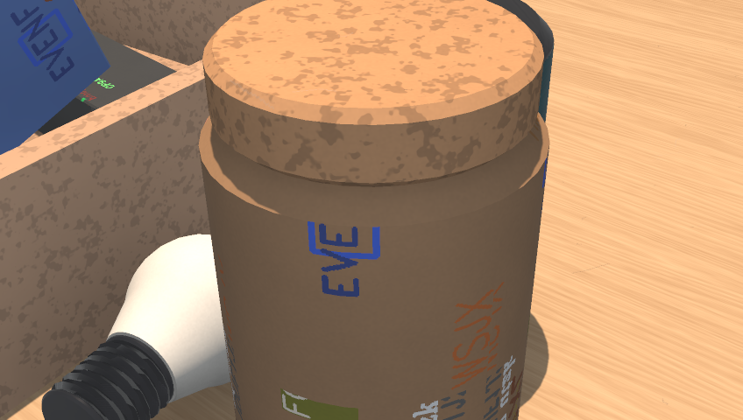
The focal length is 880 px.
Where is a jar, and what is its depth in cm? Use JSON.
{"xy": [374, 206], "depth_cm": 15.0}
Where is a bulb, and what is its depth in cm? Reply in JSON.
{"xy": [152, 342], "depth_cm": 24.4}
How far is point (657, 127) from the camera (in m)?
0.42
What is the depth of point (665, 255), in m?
0.34
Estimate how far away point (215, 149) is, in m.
0.17
